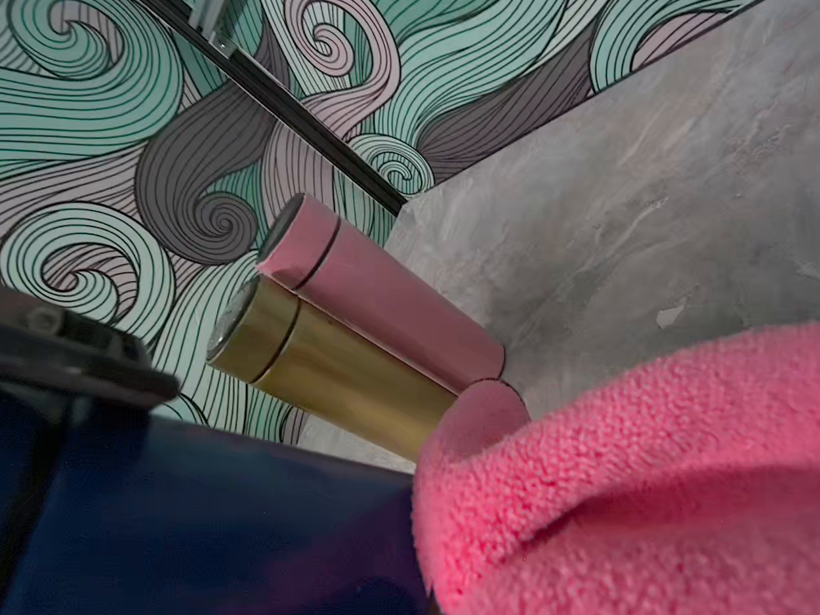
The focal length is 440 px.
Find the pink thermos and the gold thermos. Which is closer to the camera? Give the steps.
Pink thermos: at (388, 293), depth ≈ 34.8 cm
Gold thermos: at (334, 369), depth ≈ 30.6 cm
Comparison: 30.6 < 34.8
Closer to the camera: gold thermos
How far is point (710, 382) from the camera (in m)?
0.075
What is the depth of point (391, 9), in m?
0.587
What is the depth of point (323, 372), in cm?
30.2
